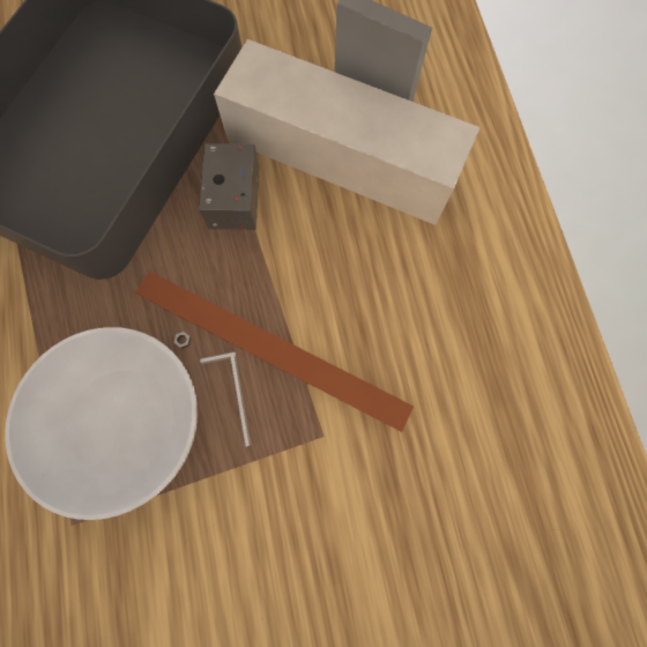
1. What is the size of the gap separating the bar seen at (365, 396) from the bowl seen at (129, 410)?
0.041 metres
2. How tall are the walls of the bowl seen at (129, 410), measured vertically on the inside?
0.039 metres
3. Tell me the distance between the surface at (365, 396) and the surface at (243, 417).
0.109 metres
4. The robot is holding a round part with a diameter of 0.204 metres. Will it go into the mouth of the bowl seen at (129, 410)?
no
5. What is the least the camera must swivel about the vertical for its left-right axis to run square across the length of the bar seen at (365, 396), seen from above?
64 deg
